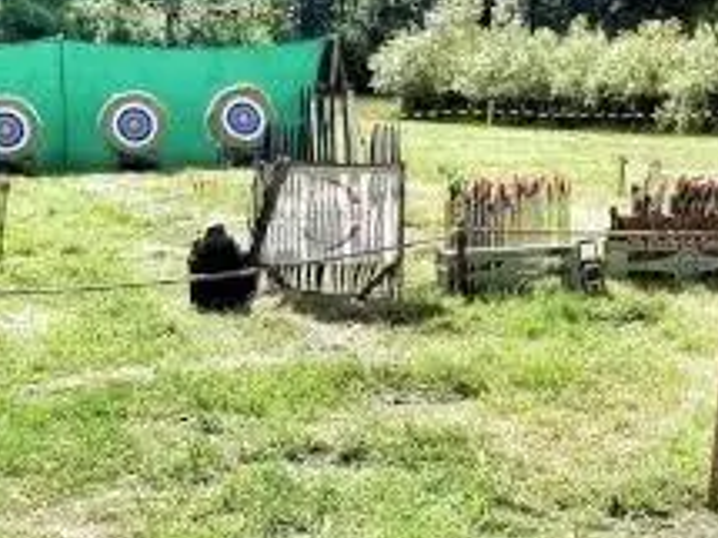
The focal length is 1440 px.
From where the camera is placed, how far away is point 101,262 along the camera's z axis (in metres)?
12.7

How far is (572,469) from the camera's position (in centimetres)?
702

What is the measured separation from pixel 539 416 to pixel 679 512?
5.12 feet

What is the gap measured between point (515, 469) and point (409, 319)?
351cm

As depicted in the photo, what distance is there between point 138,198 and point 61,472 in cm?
1079

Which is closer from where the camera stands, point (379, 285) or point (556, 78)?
point (379, 285)

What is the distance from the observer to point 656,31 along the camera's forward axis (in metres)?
11.6

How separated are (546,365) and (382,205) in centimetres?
259

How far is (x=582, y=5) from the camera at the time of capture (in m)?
8.78

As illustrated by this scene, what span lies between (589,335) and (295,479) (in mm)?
3696

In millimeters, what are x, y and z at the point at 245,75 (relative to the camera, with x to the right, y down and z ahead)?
(-1623, -2742, 20537)

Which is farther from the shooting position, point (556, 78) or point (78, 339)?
point (556, 78)

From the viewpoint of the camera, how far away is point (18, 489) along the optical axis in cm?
648

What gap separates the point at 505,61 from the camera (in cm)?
1411

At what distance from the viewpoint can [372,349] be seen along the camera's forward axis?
31.2 feet

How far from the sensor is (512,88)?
638 inches

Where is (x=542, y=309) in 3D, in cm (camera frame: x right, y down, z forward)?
(127, 29, 1053)

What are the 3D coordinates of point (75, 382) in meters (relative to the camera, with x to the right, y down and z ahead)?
(-1.70, 0.68, 8.50)

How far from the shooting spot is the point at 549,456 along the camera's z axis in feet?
23.8

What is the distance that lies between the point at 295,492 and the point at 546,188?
615cm

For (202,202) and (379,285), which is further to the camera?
(202,202)
